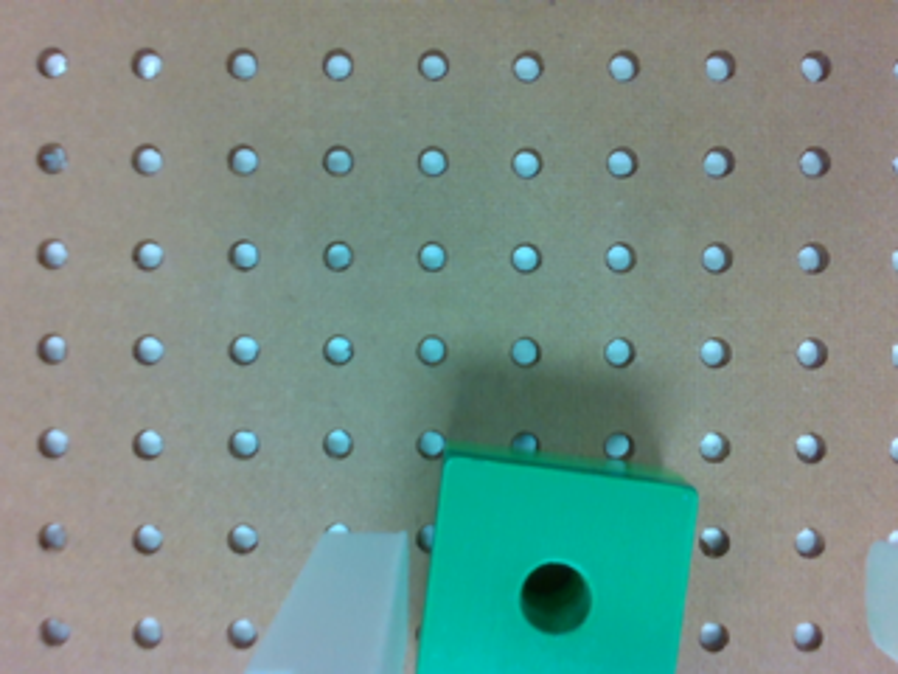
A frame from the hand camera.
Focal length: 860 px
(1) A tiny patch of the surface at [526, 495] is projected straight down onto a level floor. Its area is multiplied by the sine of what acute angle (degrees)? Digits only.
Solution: 89
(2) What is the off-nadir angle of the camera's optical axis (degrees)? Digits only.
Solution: 1
